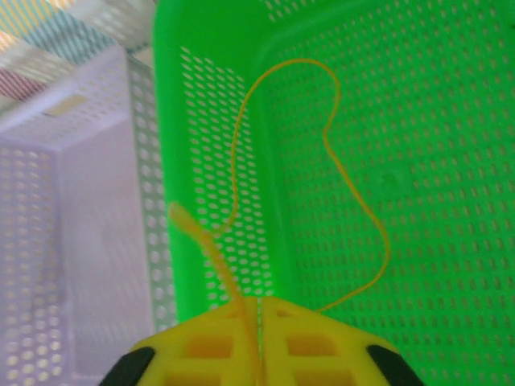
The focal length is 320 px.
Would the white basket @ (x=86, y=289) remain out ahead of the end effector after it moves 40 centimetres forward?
No.

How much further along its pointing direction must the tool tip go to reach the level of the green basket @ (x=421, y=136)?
That'd be 0.152 metres.

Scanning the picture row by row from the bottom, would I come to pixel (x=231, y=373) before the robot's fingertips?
Yes.

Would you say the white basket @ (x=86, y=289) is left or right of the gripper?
I'm going with left.

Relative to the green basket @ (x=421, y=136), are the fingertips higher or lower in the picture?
The fingertips are lower in the picture.

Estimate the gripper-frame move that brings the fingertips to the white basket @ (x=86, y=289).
Go 0.218 metres to the left, 0.215 metres down and 0.239 metres forward.

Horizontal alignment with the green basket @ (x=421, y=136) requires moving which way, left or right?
Pretty sure it's right.

